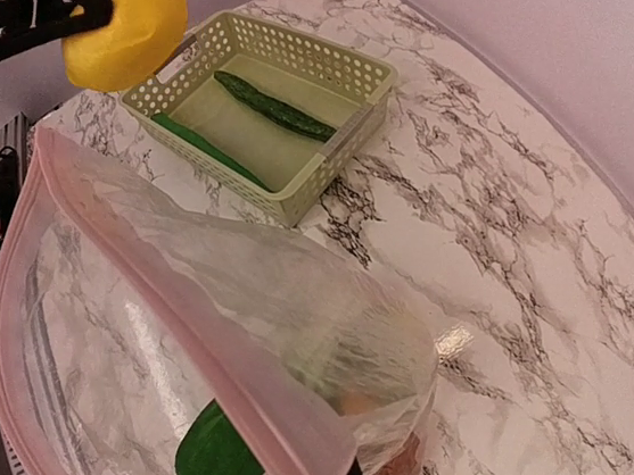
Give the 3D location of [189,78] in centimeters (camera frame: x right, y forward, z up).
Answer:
(-18.3, 51.6, 23.0)

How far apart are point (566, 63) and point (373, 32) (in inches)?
11.58

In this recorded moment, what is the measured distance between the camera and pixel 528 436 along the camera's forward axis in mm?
305

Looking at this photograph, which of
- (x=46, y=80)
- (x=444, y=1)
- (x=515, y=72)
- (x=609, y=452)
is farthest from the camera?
(x=46, y=80)

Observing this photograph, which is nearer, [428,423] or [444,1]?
[428,423]

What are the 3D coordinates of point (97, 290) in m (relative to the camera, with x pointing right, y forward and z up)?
(-0.270, 0.428, -0.064)

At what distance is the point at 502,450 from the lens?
11.97 inches

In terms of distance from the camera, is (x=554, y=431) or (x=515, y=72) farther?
(x=515, y=72)

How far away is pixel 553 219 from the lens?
39.2 cm

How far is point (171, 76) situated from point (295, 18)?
0.800 ft

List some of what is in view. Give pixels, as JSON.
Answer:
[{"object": "pink zipper", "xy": [196, 321]}]

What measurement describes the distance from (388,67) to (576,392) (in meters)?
0.40

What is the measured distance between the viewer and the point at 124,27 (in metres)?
0.17

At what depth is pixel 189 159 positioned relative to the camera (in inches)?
18.51

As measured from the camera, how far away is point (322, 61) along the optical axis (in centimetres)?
46.7

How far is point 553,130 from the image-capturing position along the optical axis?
44.3 centimetres

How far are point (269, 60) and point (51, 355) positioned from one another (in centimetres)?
50.1

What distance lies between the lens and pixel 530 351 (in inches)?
13.34
